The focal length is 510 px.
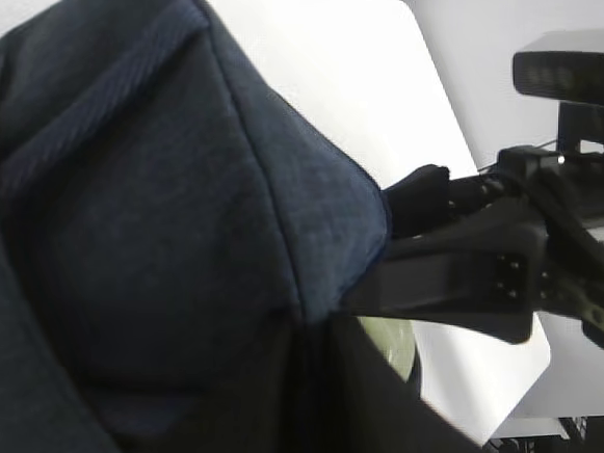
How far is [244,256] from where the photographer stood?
0.366 ft

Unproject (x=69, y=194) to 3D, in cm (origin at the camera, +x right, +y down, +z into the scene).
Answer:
(-5.5, -0.8, 12.2)

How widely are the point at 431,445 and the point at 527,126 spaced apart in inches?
30.93

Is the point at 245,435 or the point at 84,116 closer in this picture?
the point at 245,435

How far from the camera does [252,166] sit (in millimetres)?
109

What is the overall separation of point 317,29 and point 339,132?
13.9 cm

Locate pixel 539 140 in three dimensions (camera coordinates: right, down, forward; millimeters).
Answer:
(351, -127, 759)

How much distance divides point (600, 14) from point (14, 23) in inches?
27.21

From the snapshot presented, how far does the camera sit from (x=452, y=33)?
799mm

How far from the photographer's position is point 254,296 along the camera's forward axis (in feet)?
0.37

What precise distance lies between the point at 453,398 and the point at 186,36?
21.51 inches

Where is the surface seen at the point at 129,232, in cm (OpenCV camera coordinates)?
(-4.0, 0.1, 11.8)

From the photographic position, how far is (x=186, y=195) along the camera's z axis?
0.376ft

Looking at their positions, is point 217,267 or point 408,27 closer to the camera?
point 217,267

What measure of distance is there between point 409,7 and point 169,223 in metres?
0.83

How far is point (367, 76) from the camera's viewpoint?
2.161ft

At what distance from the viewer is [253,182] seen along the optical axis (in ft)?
0.36

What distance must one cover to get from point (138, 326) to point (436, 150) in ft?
2.16

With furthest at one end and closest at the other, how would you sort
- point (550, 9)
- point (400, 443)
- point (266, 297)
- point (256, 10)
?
point (550, 9) > point (256, 10) > point (266, 297) > point (400, 443)

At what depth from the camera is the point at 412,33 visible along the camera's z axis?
2.616 feet

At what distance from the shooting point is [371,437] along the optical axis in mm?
70

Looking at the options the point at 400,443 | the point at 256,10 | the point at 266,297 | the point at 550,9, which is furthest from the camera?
the point at 550,9

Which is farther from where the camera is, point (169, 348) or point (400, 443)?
point (169, 348)
